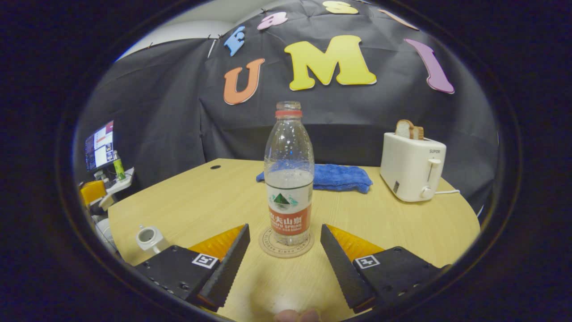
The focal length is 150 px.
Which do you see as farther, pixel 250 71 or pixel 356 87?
pixel 250 71

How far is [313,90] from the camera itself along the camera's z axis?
1.545 feet

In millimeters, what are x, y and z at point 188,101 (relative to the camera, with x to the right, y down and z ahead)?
(-793, -573, 848)

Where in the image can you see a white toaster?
(414, 167)

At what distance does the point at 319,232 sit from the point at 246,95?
2.444 feet

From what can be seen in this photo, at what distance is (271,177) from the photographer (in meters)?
0.158

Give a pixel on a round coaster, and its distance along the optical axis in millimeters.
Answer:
[286, 247], 194 millimeters

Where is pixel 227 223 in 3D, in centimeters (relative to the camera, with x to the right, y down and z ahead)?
(-12.7, 14.3, 26.2)

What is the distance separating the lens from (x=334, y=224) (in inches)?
9.52

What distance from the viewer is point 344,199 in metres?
0.325

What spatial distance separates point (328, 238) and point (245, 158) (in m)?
0.749

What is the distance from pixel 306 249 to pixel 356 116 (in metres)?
0.458

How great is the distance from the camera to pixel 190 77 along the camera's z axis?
780 mm

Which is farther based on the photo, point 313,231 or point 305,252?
point 313,231

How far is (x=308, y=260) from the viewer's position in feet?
0.545

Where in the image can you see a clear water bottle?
(289, 179)

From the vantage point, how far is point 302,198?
0.162 meters

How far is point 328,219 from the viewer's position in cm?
26.1

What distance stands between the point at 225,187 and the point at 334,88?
1.796 feet

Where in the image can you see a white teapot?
[150,239]

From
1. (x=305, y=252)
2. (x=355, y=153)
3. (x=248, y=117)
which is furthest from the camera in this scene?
(x=248, y=117)

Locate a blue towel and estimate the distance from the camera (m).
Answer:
[342, 176], 0.402 m
